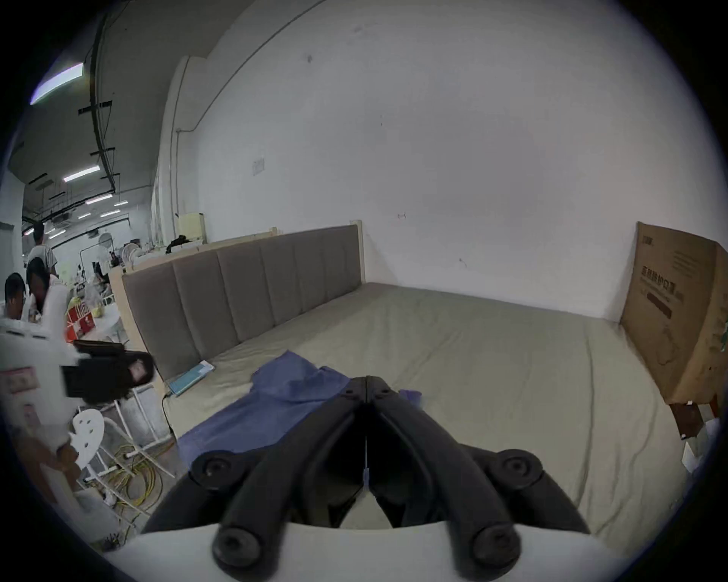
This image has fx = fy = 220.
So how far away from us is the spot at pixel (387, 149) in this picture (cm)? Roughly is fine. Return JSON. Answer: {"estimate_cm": 100}
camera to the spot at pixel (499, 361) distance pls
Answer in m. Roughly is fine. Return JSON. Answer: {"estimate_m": 0.52}
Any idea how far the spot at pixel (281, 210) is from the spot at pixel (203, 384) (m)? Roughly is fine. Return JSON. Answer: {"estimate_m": 1.49}
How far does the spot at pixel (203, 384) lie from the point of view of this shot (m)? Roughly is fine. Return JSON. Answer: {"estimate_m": 0.47}
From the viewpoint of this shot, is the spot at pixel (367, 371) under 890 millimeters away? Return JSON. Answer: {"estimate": true}
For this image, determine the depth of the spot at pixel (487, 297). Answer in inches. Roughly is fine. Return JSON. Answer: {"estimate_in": 38}
